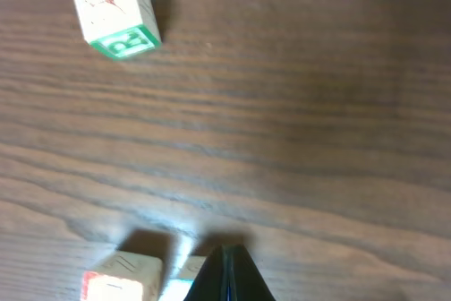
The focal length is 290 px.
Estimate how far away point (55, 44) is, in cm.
17.1
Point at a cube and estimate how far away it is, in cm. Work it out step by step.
Pixel: (121, 283)
Endpoints: (82, 287), (158, 287)
Span in pixels = 158 − 82 = 76 px
Physical span ≈ 3.8 cm
Depth = focal length × physical span / span in pixels = 290 × 3.8 / 76 = 14.5 cm
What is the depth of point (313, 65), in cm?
15.6
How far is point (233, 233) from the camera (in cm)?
16.3
